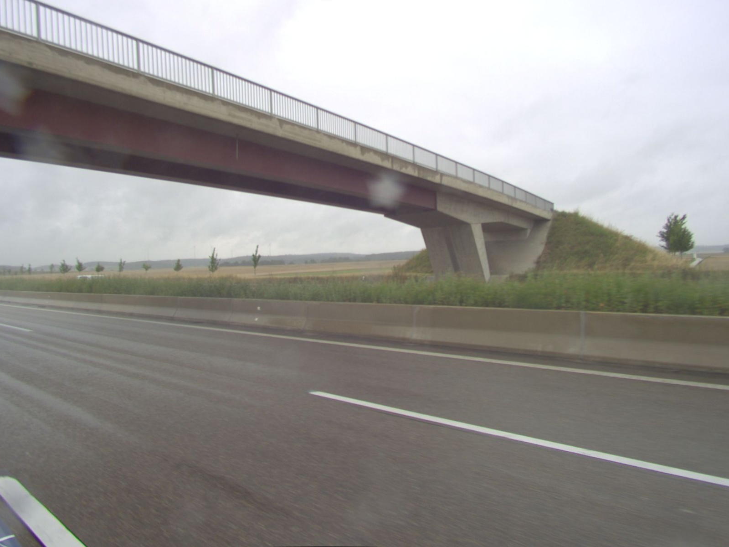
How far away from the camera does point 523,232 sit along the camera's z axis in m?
41.5

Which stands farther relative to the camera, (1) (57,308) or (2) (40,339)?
(1) (57,308)

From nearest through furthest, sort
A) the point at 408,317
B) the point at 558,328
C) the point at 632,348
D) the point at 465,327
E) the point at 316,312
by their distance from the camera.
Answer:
the point at 632,348 < the point at 558,328 < the point at 465,327 < the point at 408,317 < the point at 316,312

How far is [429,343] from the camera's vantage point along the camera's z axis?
1023cm

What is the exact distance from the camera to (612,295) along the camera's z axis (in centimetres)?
870

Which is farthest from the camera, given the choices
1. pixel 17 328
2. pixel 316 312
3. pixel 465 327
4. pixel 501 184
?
pixel 501 184

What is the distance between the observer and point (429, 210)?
28.8 meters

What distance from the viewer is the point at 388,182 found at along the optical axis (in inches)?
956

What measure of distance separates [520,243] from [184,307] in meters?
32.1

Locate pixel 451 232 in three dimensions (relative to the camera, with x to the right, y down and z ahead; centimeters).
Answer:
(617, -286, 3329)

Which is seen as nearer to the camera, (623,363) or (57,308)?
(623,363)

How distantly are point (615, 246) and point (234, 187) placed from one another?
1204 inches

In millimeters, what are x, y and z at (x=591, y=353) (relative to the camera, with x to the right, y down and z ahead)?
(3950, 1354, 8295)

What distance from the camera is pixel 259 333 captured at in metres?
12.2

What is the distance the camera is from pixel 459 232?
109ft

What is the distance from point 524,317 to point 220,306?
10133 millimetres

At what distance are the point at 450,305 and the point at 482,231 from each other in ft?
80.5

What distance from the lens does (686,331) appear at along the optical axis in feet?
25.2

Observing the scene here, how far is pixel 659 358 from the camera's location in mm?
7666

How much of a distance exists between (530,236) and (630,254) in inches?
308

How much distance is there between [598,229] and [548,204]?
4.84 metres

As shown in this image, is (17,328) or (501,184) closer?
(17,328)

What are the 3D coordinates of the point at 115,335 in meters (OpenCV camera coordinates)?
(-6.80, 1.64, 11.91)
